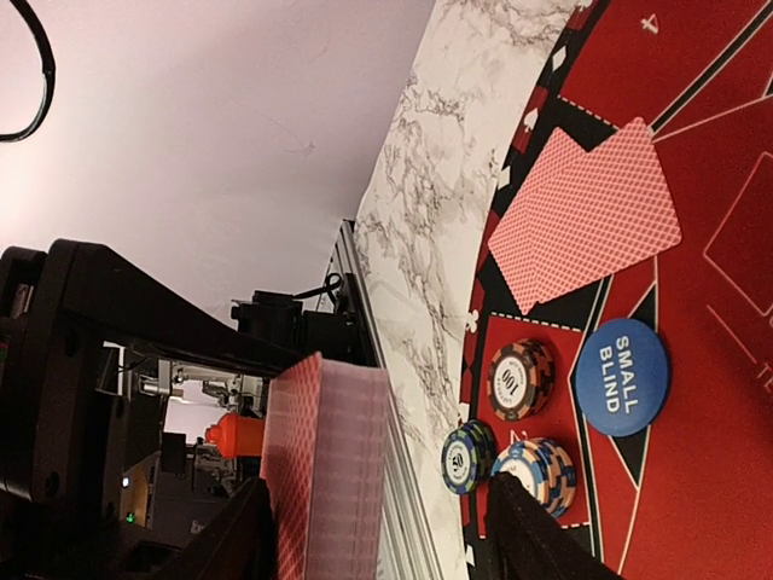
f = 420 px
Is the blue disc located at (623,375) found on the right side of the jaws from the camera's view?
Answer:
yes
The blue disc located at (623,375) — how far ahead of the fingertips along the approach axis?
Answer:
5.3 cm forward.
